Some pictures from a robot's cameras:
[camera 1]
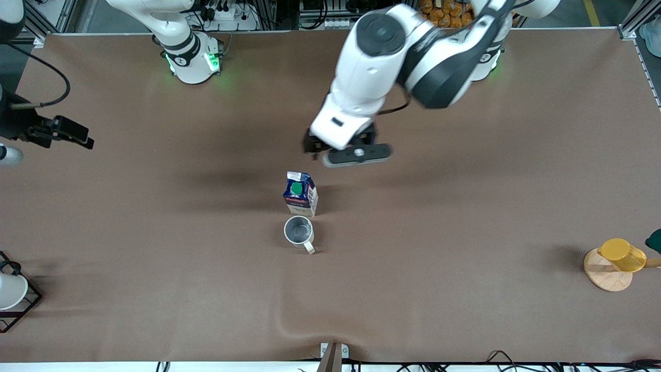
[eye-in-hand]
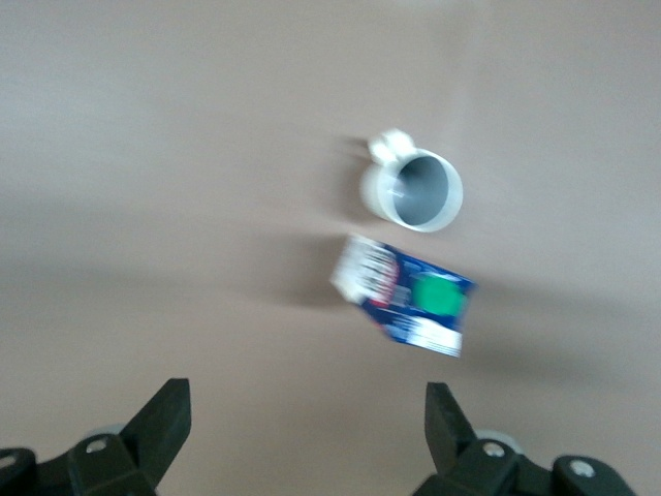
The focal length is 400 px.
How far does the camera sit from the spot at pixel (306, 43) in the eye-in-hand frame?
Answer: Approx. 47.1cm.
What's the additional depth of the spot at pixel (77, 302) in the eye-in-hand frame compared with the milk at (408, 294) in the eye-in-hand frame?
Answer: Approx. 9.4cm.
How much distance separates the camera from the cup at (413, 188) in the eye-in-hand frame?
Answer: Approx. 51.6cm.
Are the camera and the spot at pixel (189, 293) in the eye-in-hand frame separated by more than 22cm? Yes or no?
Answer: Yes.
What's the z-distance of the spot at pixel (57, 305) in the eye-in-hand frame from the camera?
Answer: Approx. 46.5cm.
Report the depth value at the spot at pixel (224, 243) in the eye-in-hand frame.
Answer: Approx. 48.7cm.
